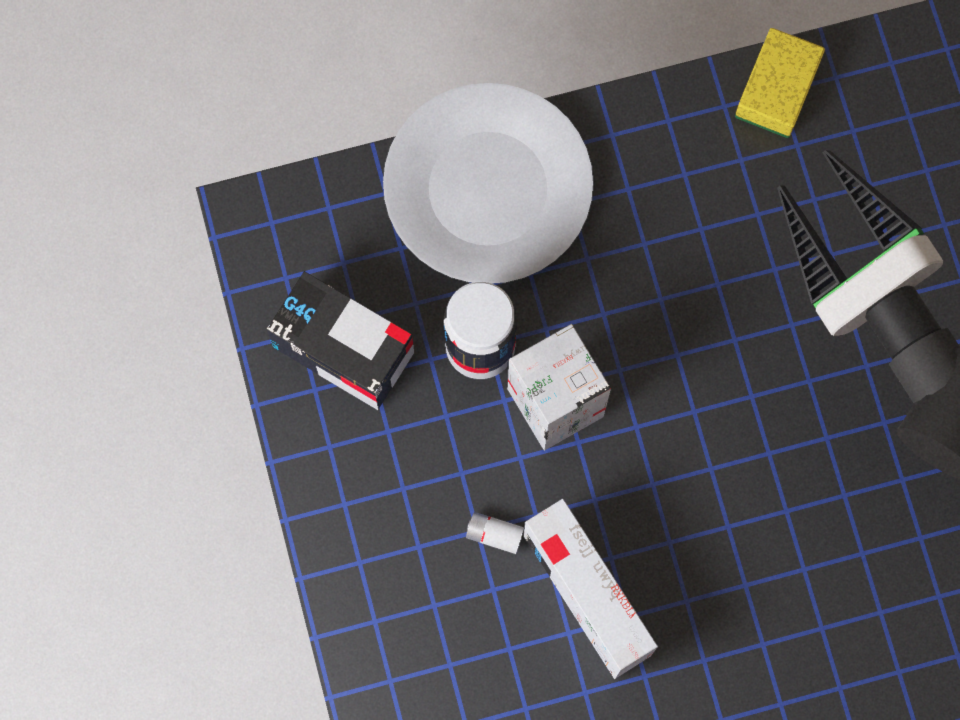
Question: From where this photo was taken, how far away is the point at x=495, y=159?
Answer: Around 2.27m.

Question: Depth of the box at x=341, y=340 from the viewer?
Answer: Somewhere near 2.15m.

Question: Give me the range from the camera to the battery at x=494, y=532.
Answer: The battery at x=494, y=532 sits about 2.16m away.

